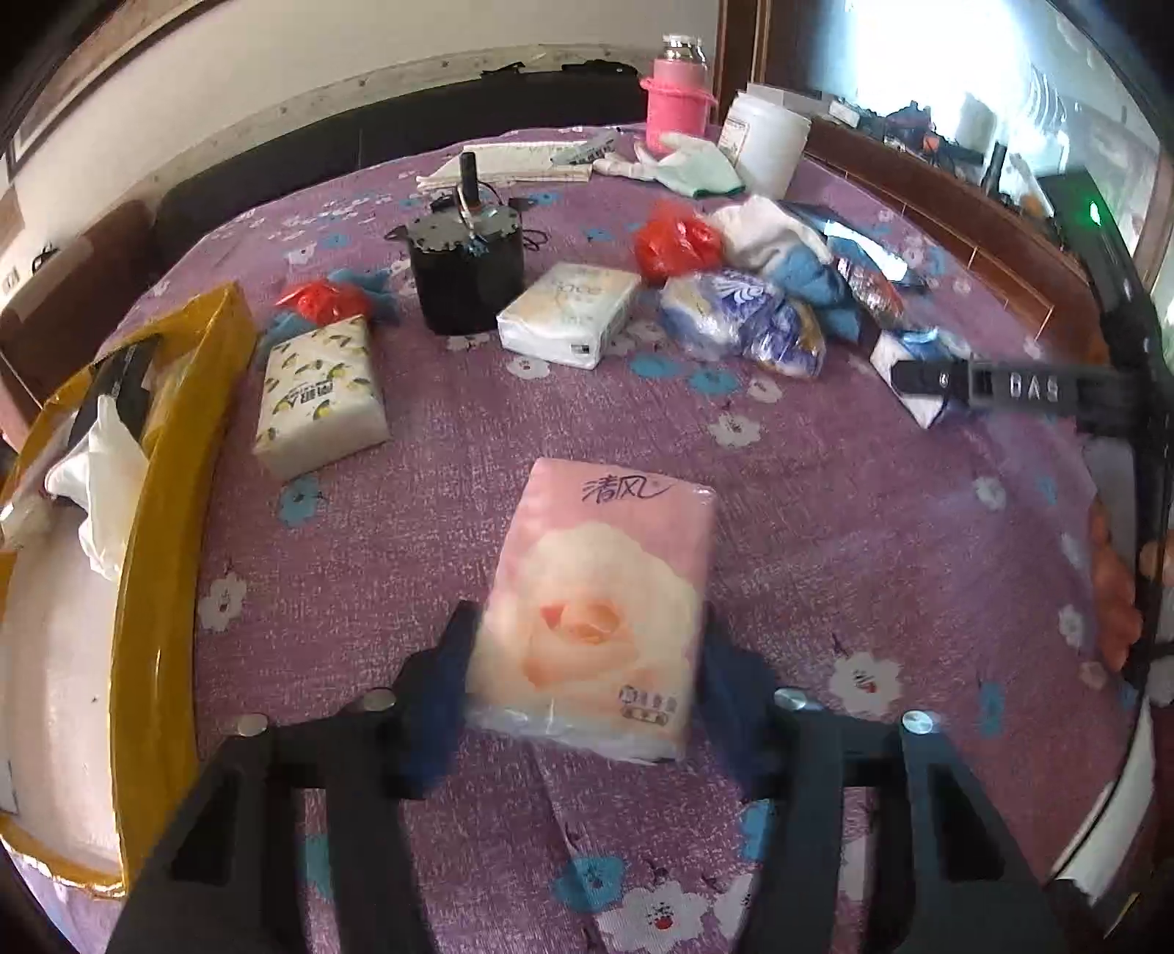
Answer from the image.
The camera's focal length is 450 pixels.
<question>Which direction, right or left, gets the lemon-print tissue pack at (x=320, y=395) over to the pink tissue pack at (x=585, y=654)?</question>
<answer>right</answer>
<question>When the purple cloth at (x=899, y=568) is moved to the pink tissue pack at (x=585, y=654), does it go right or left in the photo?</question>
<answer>left</answer>
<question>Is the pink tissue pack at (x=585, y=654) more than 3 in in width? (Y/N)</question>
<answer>N</answer>
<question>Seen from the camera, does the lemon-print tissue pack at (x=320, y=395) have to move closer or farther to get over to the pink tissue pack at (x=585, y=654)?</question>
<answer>closer</answer>
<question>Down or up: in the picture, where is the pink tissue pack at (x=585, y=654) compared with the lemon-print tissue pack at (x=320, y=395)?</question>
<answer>down</answer>
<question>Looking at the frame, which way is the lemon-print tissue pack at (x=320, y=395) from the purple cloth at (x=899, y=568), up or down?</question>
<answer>up</answer>
